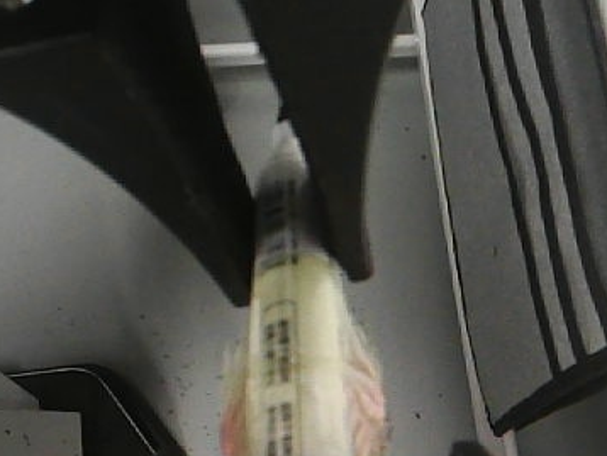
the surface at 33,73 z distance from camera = 10.5 cm
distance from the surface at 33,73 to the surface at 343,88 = 4.0 cm
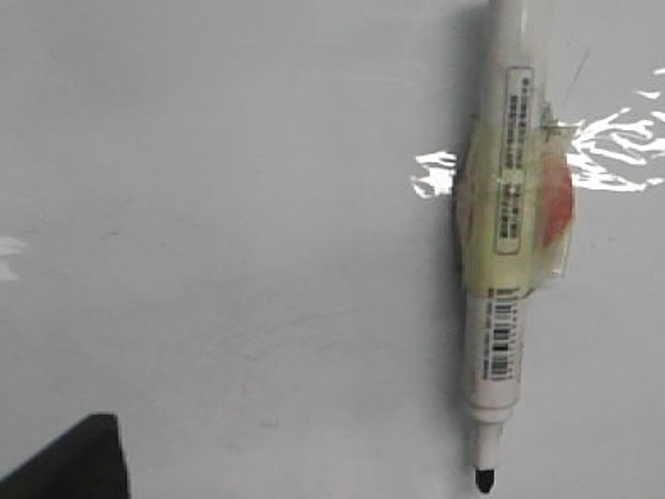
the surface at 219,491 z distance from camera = 23.2 cm
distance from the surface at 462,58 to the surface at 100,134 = 9.4 cm
